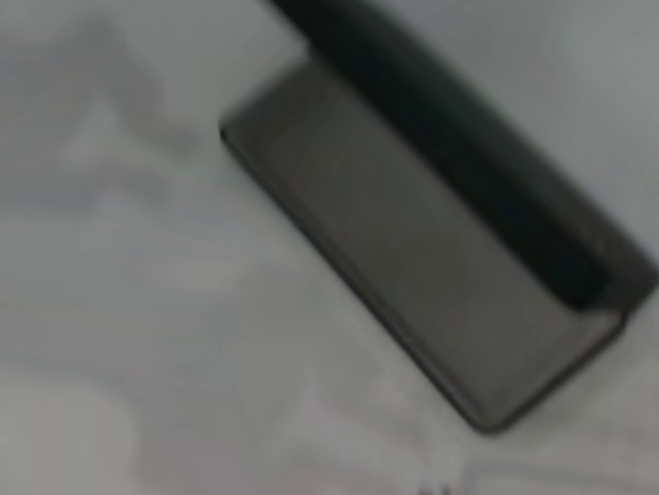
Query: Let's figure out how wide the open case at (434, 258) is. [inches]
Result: approximately 3.4 inches
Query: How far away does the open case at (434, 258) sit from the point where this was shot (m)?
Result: approximately 0.401 meters
